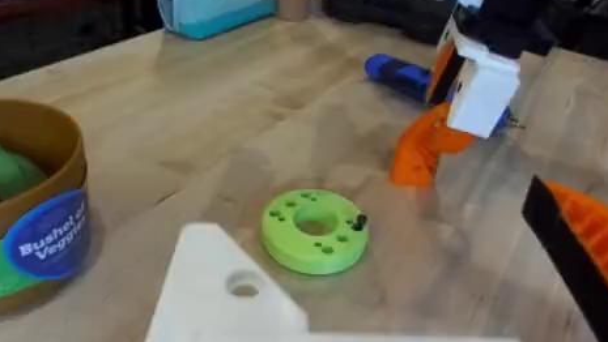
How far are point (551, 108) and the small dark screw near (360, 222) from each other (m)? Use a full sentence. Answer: The vector from point (551, 108) to the small dark screw near (360, 222) has a length of 0.395 metres.
